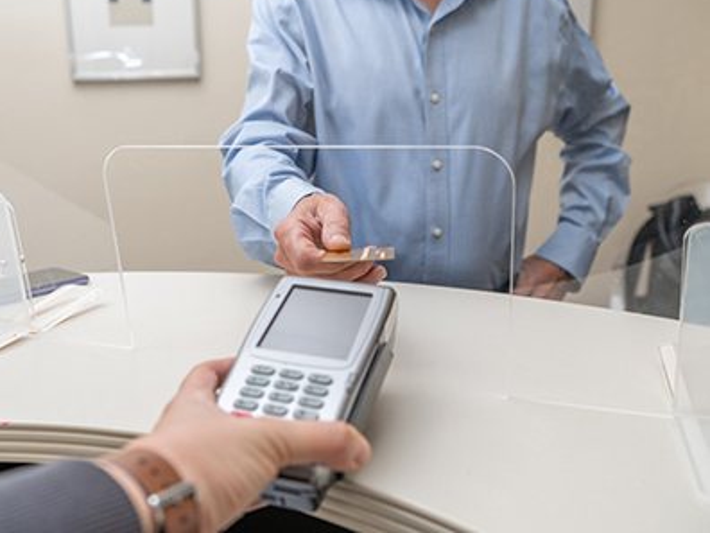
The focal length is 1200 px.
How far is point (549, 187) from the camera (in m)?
1.343
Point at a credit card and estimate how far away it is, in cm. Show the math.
Pixel: (361, 253)
Endpoints: (321, 259), (393, 252)
Size in the image = sqrt((393 - 321)**2 + (259 - 252)**2) = 72 px
Real size ~ 7.0 cm
Distance from the camera = focal length * real size / size in the image = 1200 * 7.0 / 72 = 116.7 cm
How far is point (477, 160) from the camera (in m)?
1.274
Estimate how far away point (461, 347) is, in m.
1.148
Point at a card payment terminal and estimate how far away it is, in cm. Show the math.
Pixel: (312, 366)
Endpoints: (268, 499), (343, 282)
Size in the image = sqrt((343 - 268)**2 + (499 - 282)**2) = 230 px
Real size ~ 18.7 cm
Distance from the camera = focal length * real size / size in the image = 1200 * 18.7 / 230 = 97.6 cm
